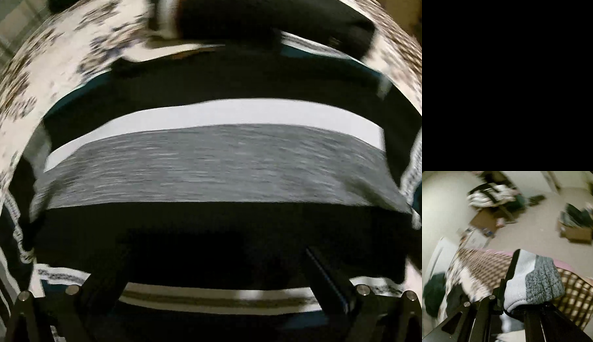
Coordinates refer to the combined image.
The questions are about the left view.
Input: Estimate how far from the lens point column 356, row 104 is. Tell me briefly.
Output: The camera sees point column 356, row 104 at a depth of 182 millimeters.
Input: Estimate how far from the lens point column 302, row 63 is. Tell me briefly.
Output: The camera sees point column 302, row 63 at a depth of 210 millimeters.
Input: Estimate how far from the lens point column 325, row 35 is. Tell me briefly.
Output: The camera sees point column 325, row 35 at a depth of 213 millimeters.
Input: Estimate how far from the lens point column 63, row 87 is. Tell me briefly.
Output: The camera sees point column 63, row 87 at a depth of 313 millimeters.
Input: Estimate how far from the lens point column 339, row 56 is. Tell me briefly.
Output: The camera sees point column 339, row 56 at a depth of 211 millimeters.
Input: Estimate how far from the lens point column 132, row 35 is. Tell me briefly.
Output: The camera sees point column 132, row 35 at a depth of 327 millimeters.
